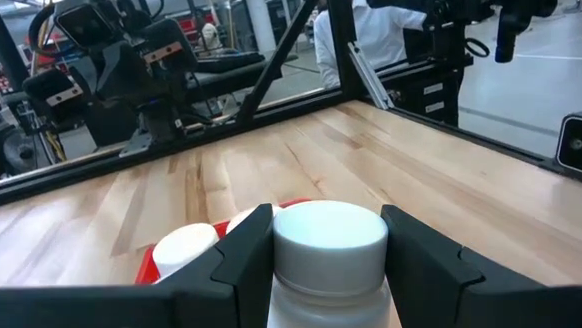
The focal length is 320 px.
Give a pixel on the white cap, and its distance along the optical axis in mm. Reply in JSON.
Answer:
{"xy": [331, 233], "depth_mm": 89}

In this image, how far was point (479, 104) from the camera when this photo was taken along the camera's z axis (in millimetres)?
2331

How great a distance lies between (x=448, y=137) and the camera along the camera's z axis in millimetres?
389

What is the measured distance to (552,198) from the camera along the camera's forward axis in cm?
25.4

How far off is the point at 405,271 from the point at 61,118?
1.390 feet

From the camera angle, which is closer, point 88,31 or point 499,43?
point 88,31

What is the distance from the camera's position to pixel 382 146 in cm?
40.7

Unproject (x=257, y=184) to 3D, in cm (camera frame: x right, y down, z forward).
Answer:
(-4.1, 2.5, 39.8)

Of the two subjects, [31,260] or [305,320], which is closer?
[305,320]

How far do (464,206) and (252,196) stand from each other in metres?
0.218

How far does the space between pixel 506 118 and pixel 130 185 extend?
7.554 ft

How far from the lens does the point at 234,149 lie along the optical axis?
515 millimetres

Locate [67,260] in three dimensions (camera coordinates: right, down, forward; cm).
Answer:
(-23.4, 10.1, 34.1)

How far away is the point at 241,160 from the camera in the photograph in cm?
47.4

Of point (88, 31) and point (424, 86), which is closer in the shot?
point (88, 31)

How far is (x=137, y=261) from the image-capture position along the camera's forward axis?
31.0 centimetres

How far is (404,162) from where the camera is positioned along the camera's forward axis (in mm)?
360

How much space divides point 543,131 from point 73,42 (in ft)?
7.523
